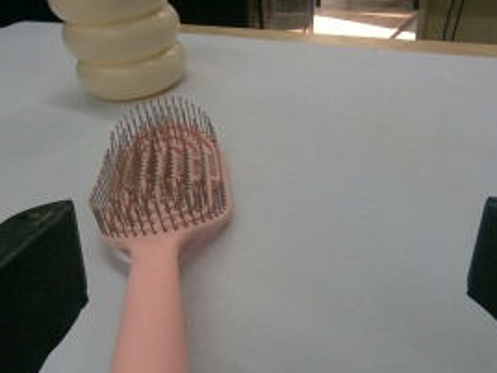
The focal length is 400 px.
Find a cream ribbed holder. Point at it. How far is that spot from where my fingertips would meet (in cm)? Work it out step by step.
Where the fingertips would meet: pixel (279, 246), depth ≈ 11.2 cm
Cream ribbed holder: pixel (125, 45), depth ≈ 33.0 cm
Ahead = object depth - fingertip depth = 33.0 - 11.2 = 21.8 cm
Right of the fingertips ≈ -11.0 cm
Down from the fingertips ≈ -15.2 cm
Total distance = √(ahead² + right² + down²) = √(21.8² + (-11.0)² + (-15.2)²) = 28.8 cm
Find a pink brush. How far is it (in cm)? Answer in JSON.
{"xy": [160, 199], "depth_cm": 21.0}
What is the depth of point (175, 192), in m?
0.21
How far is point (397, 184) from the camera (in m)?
0.23
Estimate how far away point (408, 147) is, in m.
0.25
